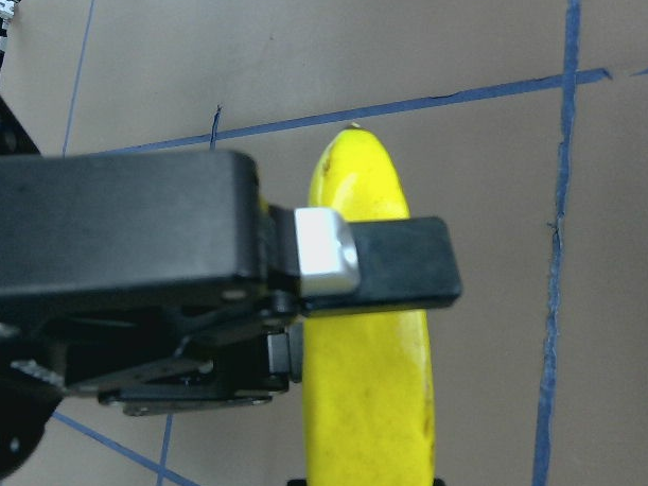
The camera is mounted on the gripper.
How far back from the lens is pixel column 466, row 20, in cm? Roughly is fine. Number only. 42
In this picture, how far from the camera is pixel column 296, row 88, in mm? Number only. 530
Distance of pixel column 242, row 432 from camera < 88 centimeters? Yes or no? yes
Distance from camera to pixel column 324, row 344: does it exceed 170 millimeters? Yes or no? no
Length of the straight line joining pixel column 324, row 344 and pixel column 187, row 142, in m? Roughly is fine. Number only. 0.56
